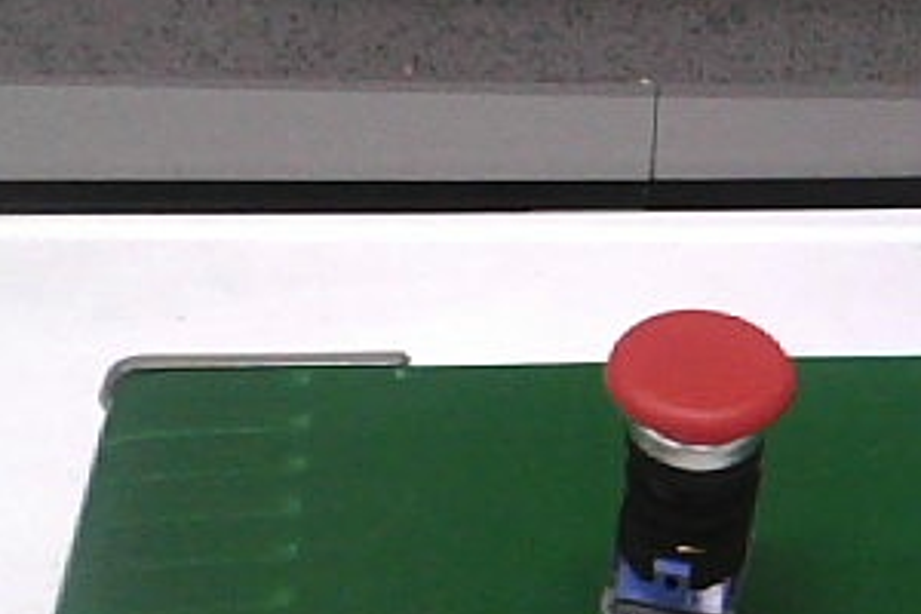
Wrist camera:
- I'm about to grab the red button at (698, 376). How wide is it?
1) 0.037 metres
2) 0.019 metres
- 1
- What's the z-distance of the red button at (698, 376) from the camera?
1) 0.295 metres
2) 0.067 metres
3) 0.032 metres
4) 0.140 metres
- 1
